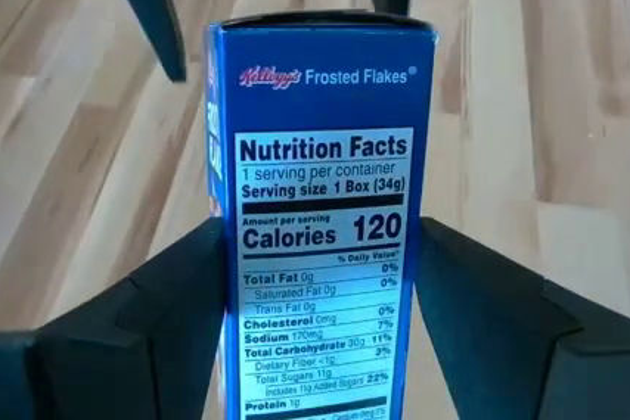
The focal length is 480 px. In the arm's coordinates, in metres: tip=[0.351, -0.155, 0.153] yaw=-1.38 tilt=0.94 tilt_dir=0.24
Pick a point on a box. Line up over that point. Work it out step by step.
Box: pixel (317, 207)
Where the gripper would land: (327, 242)
Error right in the image ≈ -0.002 m
Error up in the image ≈ 0.000 m
Image right, in the arm's axes = (cos(yaw), sin(yaw)) = (cos(-1.38), sin(-1.38)) = (0.190, -0.982)
Image up, in the arm's axes = (-sin(yaw), cos(yaw)) = (0.982, 0.190)
Move = error right × image right + error up × image up = -0.002 × (0.190, -0.982) + 0.000 × (0.982, 0.190) = (0.000, 0.002) m
Goal = tip + move = (0.351, -0.155) + (0.000, 0.002) = (0.351, -0.153) m
Distance to move = √(0.000² + 0.002²) = 0.002 m
Lined up to begin with (within 0.02 m)? 0.002 < 0.02, so yes
